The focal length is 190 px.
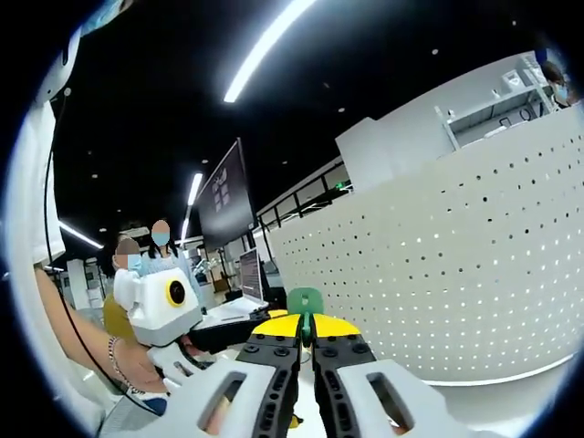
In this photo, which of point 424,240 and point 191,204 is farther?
point 191,204

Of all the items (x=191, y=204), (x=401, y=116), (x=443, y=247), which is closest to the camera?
(x=443, y=247)

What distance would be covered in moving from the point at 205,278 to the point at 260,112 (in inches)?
168.02

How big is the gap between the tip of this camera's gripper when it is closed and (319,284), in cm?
27.1

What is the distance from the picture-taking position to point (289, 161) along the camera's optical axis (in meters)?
3.567

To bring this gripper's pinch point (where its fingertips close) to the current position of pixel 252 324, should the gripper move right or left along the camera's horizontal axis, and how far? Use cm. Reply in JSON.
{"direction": "left", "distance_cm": 6.5}

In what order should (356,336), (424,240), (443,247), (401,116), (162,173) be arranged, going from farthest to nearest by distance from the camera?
(162,173)
(401,116)
(424,240)
(443,247)
(356,336)

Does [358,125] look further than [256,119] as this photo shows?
Yes

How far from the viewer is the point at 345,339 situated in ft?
0.243

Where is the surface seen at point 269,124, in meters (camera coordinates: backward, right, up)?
(-2.441, -0.466, 1.413)

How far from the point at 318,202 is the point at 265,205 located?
5.804 ft

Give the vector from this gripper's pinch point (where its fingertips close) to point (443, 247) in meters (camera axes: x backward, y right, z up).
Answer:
(-0.069, 0.168, 0.026)

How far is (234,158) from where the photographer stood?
0.692 meters

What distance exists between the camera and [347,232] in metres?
0.315

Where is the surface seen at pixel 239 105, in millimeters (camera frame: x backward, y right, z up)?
(-1906, -757, 1430)

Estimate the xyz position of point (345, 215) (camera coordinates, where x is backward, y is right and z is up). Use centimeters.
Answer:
(-31.4, 7.1, 1.4)

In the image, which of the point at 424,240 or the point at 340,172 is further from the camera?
the point at 340,172

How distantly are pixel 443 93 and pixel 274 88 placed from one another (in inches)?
89.07

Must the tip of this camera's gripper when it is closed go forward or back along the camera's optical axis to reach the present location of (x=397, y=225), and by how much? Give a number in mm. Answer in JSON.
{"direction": "forward", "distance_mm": 119}

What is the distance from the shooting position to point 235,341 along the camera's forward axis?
0.170 meters

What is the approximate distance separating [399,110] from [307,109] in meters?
1.361

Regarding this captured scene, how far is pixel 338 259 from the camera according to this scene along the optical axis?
0.340 metres

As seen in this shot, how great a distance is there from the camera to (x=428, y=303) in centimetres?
21.7

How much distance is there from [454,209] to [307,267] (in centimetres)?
30.8

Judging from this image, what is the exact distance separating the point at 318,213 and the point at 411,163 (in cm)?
257.7

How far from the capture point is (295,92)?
194.5 centimetres

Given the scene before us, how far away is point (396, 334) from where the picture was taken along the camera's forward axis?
26.0cm
